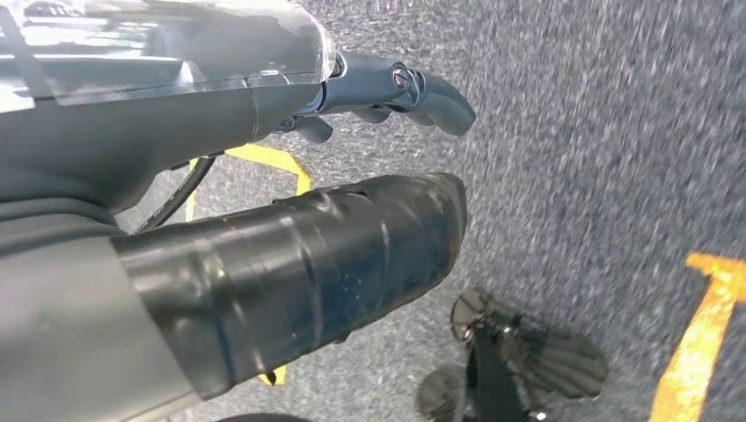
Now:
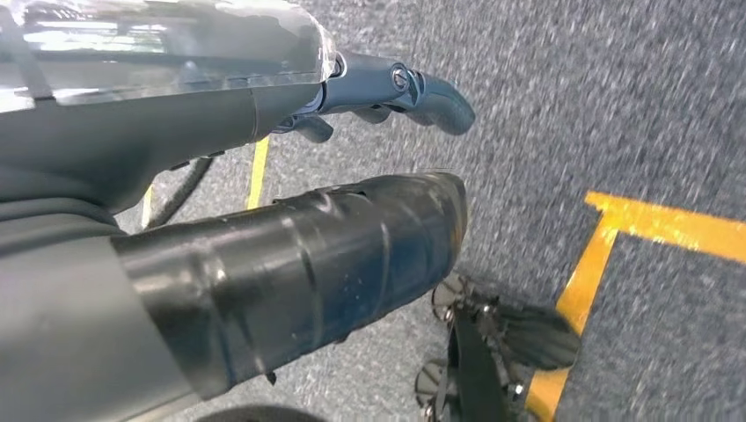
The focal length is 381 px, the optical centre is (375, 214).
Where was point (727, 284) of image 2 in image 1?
out of view
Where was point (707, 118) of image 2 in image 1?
out of view
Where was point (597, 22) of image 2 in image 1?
out of view
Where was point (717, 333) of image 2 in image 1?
out of view
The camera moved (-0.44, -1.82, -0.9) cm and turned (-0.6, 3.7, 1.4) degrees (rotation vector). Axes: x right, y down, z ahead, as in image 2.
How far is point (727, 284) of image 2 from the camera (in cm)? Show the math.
In image 1: out of view, so can't triangulate
Estimated depth ≈ 18.4 cm
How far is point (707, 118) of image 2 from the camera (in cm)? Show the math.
In image 1: out of view, so can't triangulate
Estimated depth ≈ 17.9 cm
